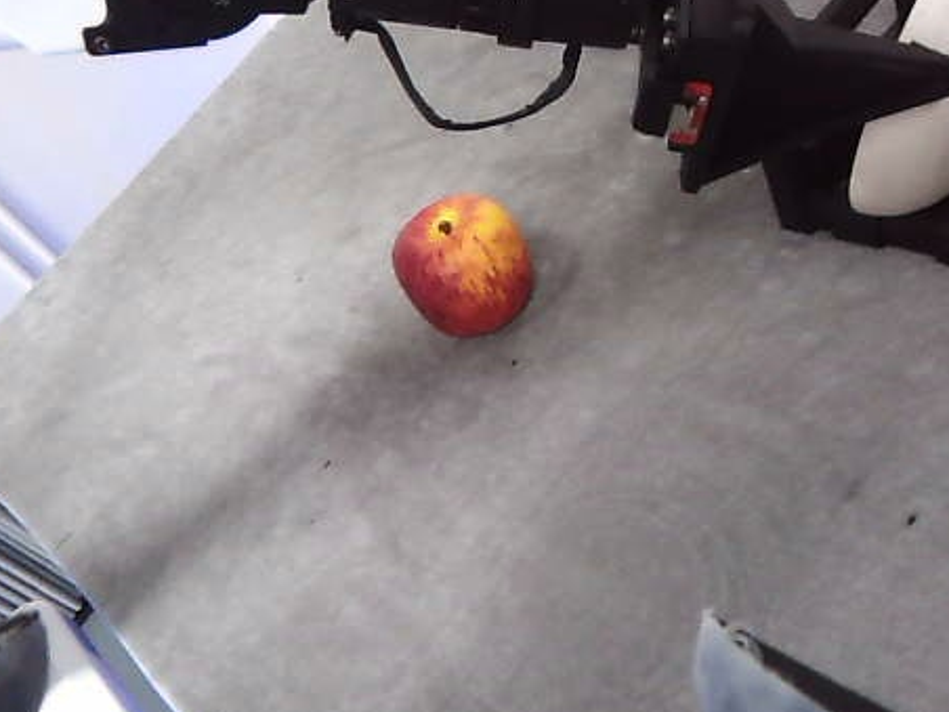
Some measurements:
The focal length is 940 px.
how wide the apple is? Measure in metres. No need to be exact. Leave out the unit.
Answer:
0.07
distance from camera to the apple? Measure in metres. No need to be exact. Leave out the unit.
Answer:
0.49
